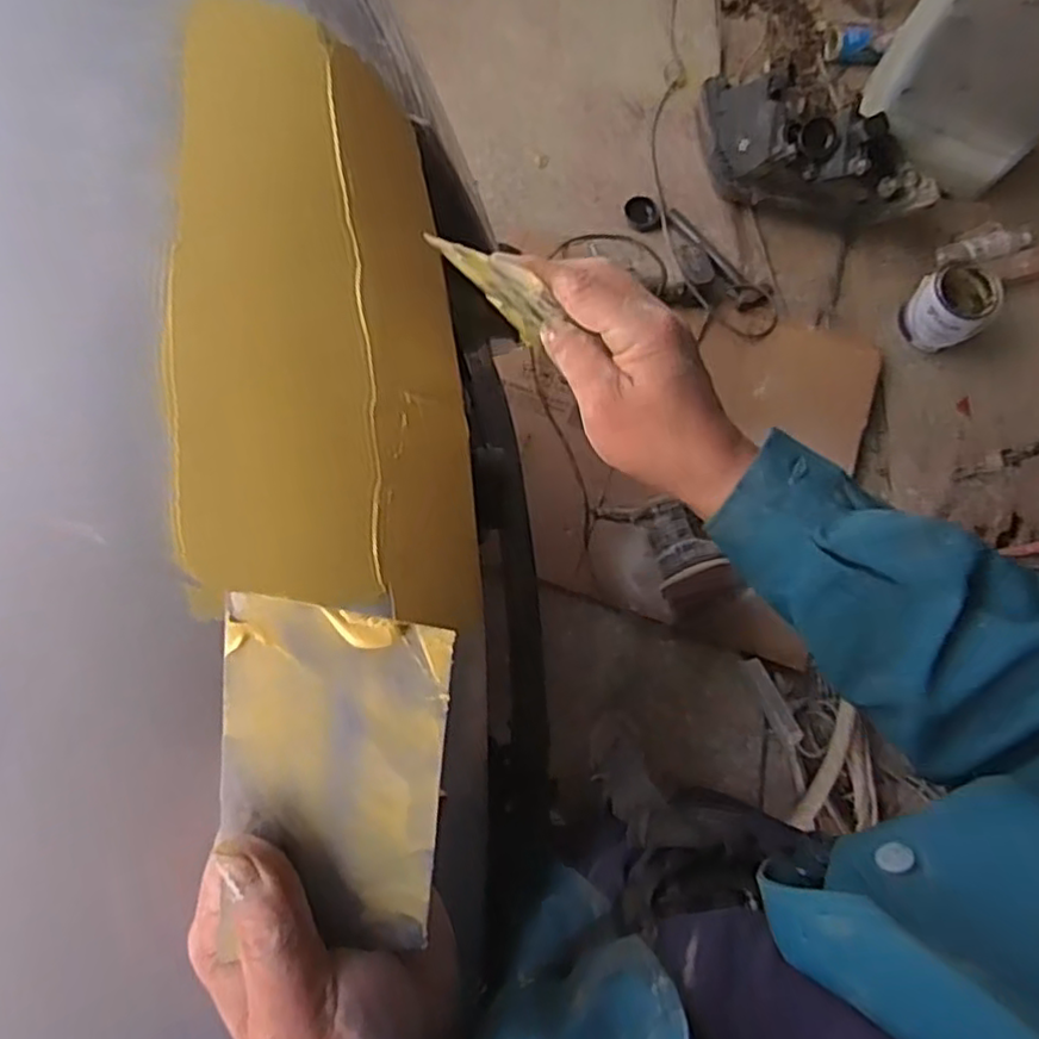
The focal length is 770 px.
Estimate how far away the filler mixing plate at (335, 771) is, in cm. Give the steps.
Endpoints: (330, 607), (333, 945)
True span ~ 11.8 cm
Span in the image = sqrt((333 - 330)**2 + (945 - 607)**2) = 338 px
Distance from the camera = focal length * true span / span in the image = 770 * 11.8 / 338 = 26.9 cm
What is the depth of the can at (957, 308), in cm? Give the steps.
Endpoints: (987, 272), (912, 346)
True span ~ 23.3 cm
Span in the image = sqrt((987 - 912)**2 + (346 - 272)**2) = 105 px
Distance from the camera = focal length * true span / span in the image = 770 * 23.3 / 105 = 170.9 cm
